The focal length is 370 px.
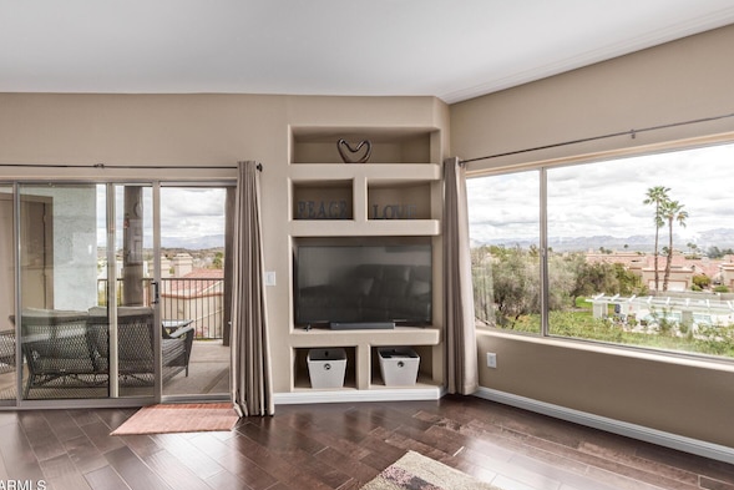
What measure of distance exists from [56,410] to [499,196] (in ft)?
14.6

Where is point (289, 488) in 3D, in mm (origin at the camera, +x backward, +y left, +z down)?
(-2159, 457, 1434)

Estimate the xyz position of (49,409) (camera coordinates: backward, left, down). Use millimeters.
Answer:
(-3195, 2833, 1466)

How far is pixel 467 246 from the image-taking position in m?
3.46

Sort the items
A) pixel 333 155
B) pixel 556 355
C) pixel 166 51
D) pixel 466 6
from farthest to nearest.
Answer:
1. pixel 333 155
2. pixel 556 355
3. pixel 166 51
4. pixel 466 6

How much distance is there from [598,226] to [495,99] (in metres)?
1.42

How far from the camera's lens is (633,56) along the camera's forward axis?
2.72 meters

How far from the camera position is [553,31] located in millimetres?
2462

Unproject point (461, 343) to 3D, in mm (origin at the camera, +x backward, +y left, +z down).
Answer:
(-3411, -870, 906)

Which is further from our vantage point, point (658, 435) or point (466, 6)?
point (658, 435)

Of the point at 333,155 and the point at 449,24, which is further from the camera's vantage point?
the point at 333,155

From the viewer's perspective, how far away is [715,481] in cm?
225

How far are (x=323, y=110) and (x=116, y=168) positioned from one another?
75.3 inches

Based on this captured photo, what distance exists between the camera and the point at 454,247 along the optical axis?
3453 millimetres

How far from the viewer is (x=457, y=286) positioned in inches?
135

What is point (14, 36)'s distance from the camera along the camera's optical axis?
2.30m

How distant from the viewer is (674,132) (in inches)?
101

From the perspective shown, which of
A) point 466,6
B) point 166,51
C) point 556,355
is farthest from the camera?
point 556,355

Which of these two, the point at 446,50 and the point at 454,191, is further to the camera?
the point at 454,191

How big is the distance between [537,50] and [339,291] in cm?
250

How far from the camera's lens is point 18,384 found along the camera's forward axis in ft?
10.5

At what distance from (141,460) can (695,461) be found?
3646 millimetres

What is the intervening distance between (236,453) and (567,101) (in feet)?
12.0
